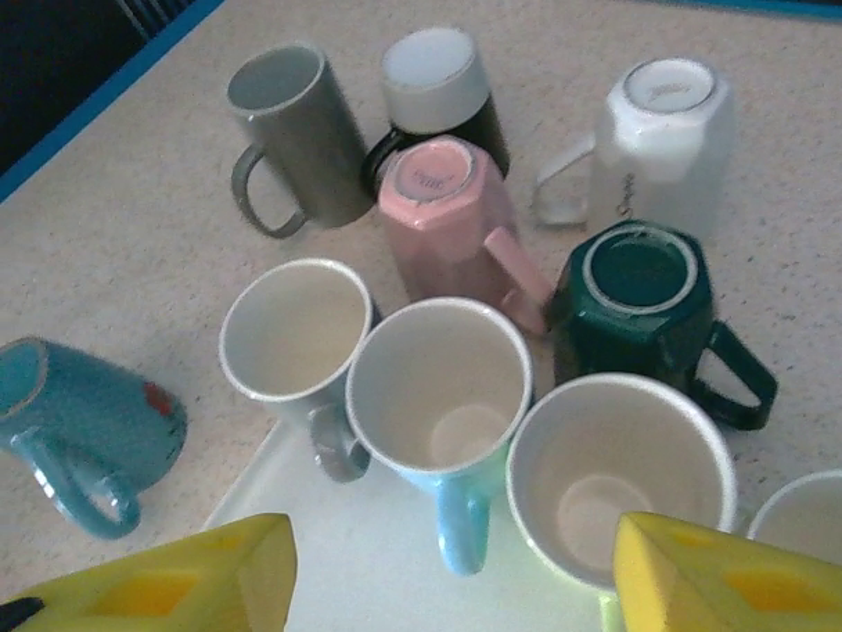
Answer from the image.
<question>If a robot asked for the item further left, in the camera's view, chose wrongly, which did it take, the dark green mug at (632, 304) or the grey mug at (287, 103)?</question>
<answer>the dark green mug</answer>
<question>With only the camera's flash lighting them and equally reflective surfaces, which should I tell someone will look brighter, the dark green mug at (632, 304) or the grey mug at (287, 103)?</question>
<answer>the dark green mug</answer>
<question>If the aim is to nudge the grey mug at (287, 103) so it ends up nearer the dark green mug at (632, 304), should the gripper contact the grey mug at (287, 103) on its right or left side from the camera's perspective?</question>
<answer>left</answer>
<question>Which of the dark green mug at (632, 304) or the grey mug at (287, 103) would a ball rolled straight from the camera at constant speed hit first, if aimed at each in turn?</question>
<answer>the dark green mug</answer>
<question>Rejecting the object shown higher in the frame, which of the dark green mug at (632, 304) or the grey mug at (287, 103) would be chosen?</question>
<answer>the dark green mug</answer>
